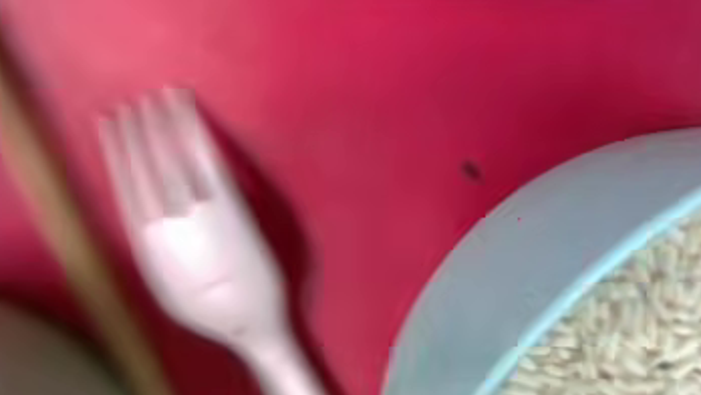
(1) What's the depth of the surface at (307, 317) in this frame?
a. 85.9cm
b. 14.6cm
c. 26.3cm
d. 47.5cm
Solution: b
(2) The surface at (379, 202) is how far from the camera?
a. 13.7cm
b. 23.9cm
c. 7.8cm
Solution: a
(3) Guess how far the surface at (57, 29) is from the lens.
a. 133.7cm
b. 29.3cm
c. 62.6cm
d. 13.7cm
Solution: d
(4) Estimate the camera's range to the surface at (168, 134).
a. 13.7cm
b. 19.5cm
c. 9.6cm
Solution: a
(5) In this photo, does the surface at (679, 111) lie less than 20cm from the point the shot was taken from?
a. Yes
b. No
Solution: a
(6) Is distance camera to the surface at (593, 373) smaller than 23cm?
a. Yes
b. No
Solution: a
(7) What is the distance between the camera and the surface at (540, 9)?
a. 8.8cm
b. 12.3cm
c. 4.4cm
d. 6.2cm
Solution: b
